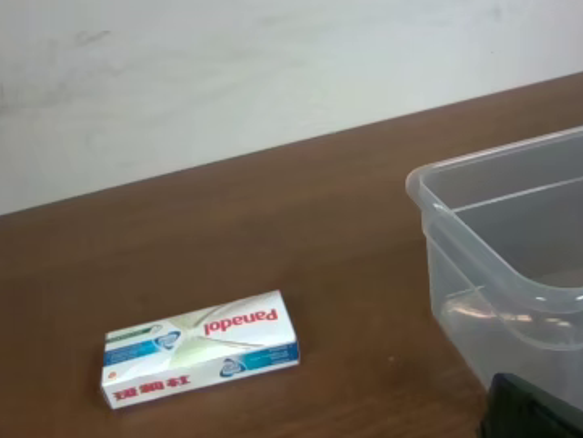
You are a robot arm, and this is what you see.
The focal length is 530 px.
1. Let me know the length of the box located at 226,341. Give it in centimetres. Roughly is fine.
12 cm
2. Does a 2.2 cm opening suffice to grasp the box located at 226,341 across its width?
No
